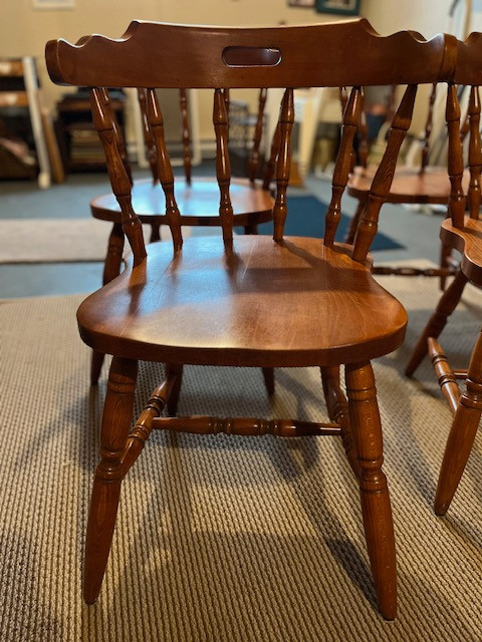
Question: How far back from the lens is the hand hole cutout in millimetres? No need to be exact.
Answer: 1136

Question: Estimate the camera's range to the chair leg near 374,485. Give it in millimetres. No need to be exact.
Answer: 1025

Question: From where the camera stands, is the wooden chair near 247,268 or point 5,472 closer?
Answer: wooden chair near 247,268

